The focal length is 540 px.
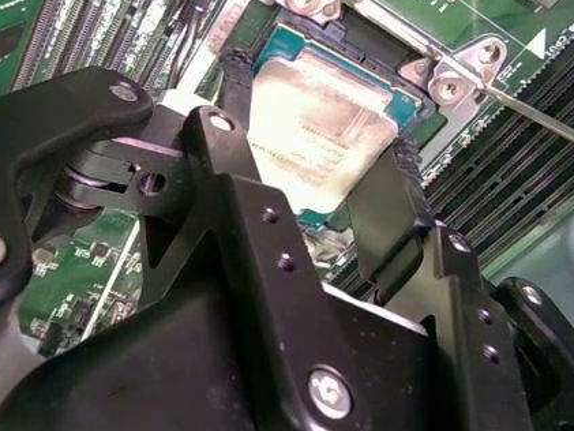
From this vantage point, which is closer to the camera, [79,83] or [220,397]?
[220,397]

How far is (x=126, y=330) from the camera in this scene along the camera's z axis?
6.6 cm

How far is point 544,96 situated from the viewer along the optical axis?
0.147 m

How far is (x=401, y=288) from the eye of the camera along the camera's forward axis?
11.9 centimetres

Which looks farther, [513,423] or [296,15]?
[296,15]

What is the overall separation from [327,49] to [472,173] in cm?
6.2

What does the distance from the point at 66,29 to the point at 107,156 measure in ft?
0.188

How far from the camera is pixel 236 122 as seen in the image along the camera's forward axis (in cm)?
10.9

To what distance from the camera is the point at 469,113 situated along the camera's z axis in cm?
15.2

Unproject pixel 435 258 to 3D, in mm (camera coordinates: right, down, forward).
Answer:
(30, 9, 112)

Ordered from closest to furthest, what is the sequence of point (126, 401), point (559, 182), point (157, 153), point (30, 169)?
point (126, 401) → point (30, 169) → point (157, 153) → point (559, 182)

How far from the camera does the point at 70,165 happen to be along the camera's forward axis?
3.84 inches

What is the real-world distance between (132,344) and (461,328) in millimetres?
53

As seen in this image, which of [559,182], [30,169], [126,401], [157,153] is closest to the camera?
[126,401]

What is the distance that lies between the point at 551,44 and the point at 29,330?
213mm

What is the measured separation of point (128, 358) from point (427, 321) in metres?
0.057

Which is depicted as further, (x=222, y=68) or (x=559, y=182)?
(x=559, y=182)

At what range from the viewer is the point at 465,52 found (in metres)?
0.141

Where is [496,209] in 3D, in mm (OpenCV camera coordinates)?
(67, -2, 175)

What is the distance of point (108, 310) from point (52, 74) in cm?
10.1

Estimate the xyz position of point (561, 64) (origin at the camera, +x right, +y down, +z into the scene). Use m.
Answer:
(0.074, -0.041, 0.145)

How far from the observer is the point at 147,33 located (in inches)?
5.36

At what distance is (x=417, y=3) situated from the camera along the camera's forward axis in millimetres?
133
